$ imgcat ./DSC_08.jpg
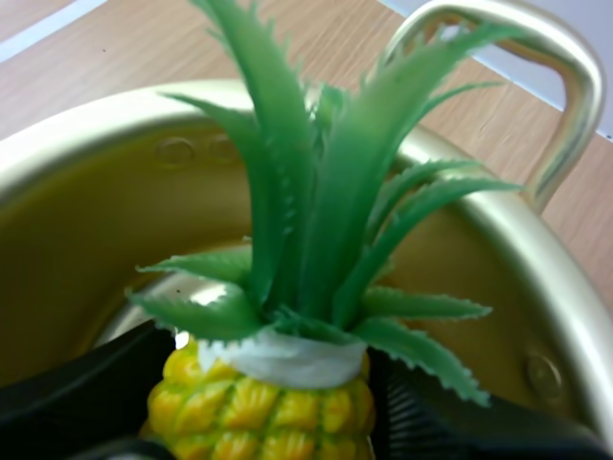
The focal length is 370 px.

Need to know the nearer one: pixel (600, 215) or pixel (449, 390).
pixel (449, 390)

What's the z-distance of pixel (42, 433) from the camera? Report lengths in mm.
65

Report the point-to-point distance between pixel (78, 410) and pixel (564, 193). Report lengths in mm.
185

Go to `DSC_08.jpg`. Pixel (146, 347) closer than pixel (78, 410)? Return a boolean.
false

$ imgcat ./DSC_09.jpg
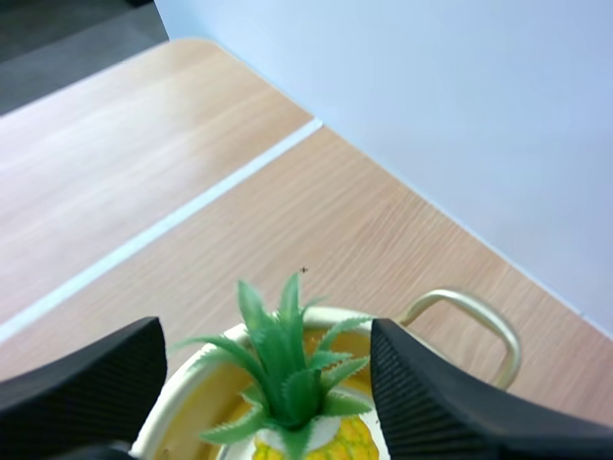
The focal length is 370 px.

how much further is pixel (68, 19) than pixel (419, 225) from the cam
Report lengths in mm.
1228

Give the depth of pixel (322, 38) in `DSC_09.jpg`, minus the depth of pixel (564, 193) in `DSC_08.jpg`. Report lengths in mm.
126

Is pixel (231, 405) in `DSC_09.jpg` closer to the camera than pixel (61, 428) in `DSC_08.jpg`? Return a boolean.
false

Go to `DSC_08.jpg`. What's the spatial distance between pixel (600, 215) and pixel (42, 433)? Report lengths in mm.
196

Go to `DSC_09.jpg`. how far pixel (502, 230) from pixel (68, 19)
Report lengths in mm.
1909

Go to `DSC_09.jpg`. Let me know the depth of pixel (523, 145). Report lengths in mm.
208

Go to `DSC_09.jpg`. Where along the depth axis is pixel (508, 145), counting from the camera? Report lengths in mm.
215

